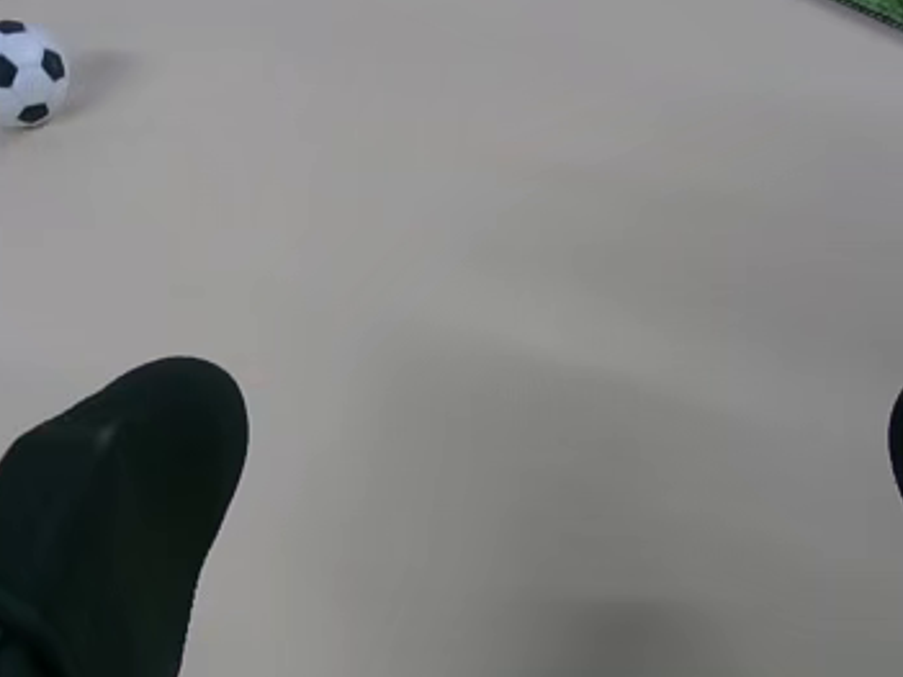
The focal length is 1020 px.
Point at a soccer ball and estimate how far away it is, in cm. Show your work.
Position in the image: (14, 68)
Opposite edges: (12, 21), (12, 127)
Span in the image = 127 − 21 = 106 px
Physical span ≈ 2.4 cm
Distance = focal length × physical span / span in the image = 1020 × 2.4 / 106 = 23.1 cm
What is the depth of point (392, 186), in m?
0.20
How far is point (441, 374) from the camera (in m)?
0.16
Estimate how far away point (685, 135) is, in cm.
19.9
